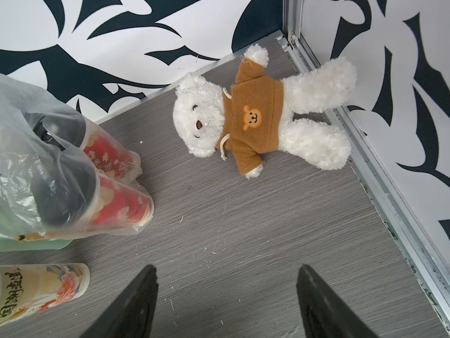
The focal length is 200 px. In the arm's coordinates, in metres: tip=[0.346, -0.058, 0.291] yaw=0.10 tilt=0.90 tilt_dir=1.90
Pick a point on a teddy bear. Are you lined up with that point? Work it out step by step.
Teddy bear: at (249, 117)
Spot straight below the gripper: (276, 258)
Gap right in the picture ~ -0.023 m
Gap up in the picture ~ 0.208 m
Picture right, in the arm's axes = (cos(yaw), sin(yaw)) = (cos(0.10), sin(0.10)) = (0.995, 0.100)
Picture up, in the arm's axes = (-sin(yaw), cos(yaw)) = (-0.100, 0.995)
Move = gap right * picture right + gap up * picture up = -0.023 * (0.995, 0.100) + 0.208 * (-0.100, 0.995) = (-0.044, 0.205) m
New position = tip + move = (0.346, -0.058) + (-0.044, 0.205) = (0.302, 0.147) m
Distance to move = sqrt((-0.044)**2 + 0.205**2) = 0.210 m
Lined up (within 0.02 m)? 0.210 >= 0.02, so no
